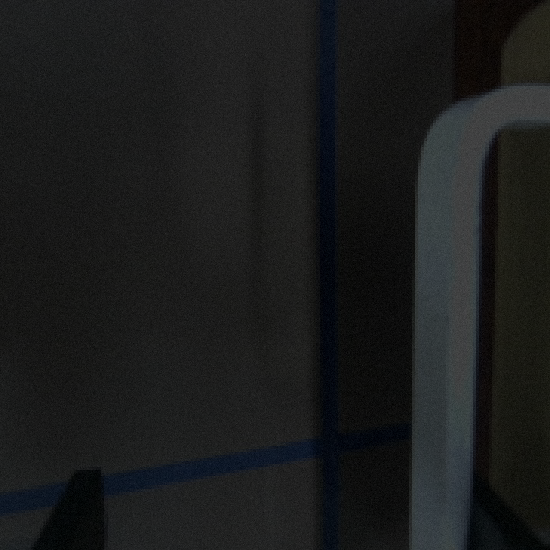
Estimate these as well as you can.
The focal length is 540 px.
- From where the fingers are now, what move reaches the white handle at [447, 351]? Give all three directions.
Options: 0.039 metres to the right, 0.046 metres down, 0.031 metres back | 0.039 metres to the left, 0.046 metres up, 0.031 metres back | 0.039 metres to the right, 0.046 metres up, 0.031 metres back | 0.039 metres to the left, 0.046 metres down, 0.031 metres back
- 0.039 metres to the right, 0.046 metres up, 0.031 metres back
